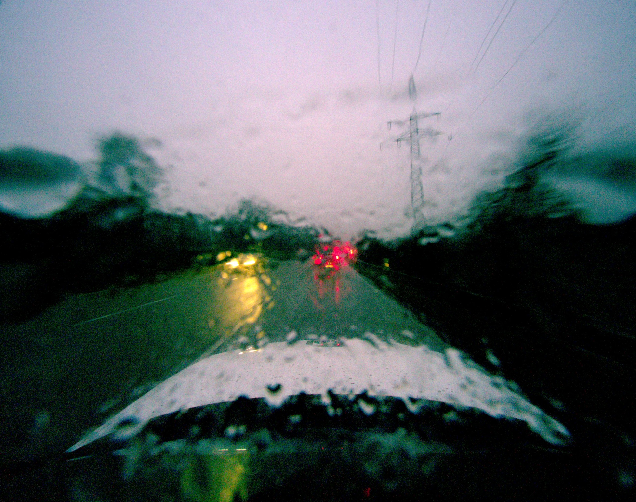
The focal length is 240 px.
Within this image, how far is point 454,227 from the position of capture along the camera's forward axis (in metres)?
11.7

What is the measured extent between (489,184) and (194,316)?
38.4 feet

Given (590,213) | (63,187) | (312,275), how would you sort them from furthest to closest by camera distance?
(63,187) → (312,275) → (590,213)

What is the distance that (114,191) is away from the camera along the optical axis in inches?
609

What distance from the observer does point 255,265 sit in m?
18.6

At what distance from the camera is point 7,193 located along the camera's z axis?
60.8 feet

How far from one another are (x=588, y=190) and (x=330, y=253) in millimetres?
11729

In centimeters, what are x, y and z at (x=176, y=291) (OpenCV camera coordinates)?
(-579, 165, 945)

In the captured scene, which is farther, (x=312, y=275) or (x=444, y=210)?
(x=312, y=275)

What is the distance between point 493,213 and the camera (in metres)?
9.16

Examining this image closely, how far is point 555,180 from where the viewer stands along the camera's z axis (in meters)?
8.60

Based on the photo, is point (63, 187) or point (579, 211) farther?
point (63, 187)

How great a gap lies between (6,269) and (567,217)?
17703 mm

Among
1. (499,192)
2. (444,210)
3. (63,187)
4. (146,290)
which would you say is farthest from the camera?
(63,187)

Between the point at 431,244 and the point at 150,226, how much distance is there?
20056 mm

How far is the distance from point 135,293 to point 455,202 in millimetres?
14545

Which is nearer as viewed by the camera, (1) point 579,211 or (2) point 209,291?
(1) point 579,211

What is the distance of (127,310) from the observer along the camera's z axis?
6.41 m

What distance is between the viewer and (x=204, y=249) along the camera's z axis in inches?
779

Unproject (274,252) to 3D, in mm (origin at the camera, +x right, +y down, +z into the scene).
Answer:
(-7707, 384, 37946)

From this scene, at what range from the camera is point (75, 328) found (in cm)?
496

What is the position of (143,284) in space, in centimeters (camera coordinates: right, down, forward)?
(-891, 173, 1183)

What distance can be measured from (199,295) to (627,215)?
11.7 metres
